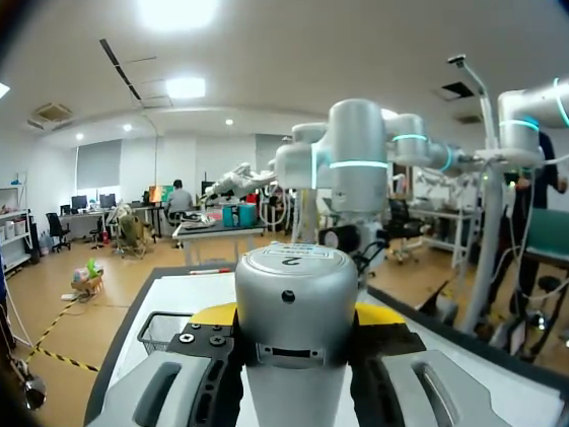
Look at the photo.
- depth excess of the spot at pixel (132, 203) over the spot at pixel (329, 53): 2.15m
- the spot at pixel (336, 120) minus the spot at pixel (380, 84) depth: -2.22m
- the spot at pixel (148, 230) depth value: 3.29m
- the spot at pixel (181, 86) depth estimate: 2.51m
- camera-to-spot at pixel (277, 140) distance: 5.29m
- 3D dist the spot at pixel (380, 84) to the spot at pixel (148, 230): 4.50m
